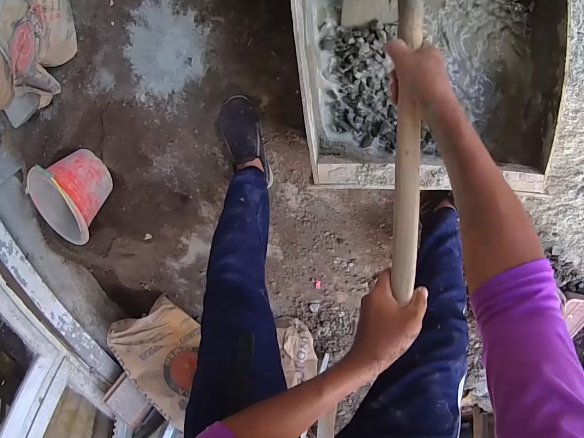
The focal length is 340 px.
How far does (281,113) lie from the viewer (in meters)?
0.846

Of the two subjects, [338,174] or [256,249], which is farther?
[256,249]

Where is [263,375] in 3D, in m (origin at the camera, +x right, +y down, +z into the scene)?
(-0.048, 0.248, 0.502)

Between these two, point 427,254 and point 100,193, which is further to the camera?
point 100,193

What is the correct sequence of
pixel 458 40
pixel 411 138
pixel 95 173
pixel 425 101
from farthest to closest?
pixel 95 173, pixel 458 40, pixel 411 138, pixel 425 101

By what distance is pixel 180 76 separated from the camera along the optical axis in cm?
83.0

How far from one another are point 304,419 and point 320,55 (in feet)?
2.083

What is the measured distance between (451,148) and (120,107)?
0.918 m

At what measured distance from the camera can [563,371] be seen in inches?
7.37

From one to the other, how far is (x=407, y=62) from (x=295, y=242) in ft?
2.505

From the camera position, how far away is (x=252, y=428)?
0.329 meters

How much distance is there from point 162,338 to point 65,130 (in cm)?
87.6

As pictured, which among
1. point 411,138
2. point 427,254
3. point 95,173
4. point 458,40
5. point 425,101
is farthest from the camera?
point 95,173

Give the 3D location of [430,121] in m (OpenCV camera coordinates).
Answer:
(0.166, -0.124, 0.380)

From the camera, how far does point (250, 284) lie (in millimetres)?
620

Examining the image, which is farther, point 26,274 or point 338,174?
point 26,274

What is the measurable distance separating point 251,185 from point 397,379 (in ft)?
1.769

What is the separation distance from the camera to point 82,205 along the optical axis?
2.807 ft

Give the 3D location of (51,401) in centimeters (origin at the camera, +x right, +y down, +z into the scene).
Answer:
(-92.2, 63.0, 89.3)

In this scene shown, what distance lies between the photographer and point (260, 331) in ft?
1.779

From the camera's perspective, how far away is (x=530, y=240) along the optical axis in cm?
29.0

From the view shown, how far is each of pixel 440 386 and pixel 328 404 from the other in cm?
27.2

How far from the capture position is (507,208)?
300 mm
